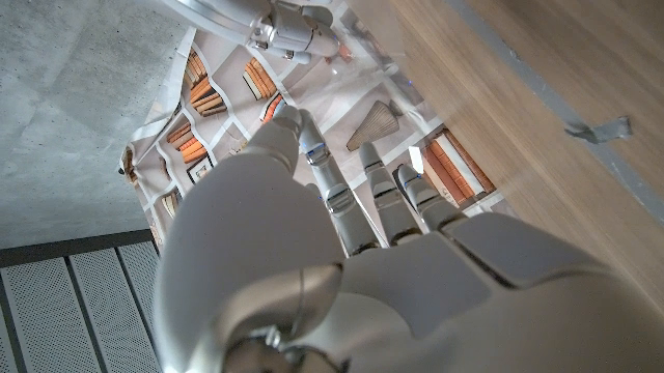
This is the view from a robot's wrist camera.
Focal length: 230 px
Operator: In terms of distance from the camera, does the spot at pixel [153, 160] exceed the spot at pixel [478, 25]?
Robot: yes
Operator: What margin of depth does the spot at pixel [553, 98] have over the spot at pixel [600, 58]? No need to be exact. Spell it out.
Robot: two inches
Operator: Tell me which of the spot at pixel [523, 164] and the spot at pixel [250, 110] is more distant from the lens.
Robot: the spot at pixel [250, 110]
Operator: What's the camera depth reading for the spot at pixel [577, 99]? No need to be exact. Spell it out.
Robot: six inches
Operator: Could you work out the distance between the spot at pixel [478, 25] and the spot at pixel [553, 98]? No need to be exact. Spell it out.
Robot: three inches
Operator: Measure the spot at pixel [600, 58] to the spot at pixel [523, 164], straight line. No need to be exact. Spell it out.
Robot: seven inches
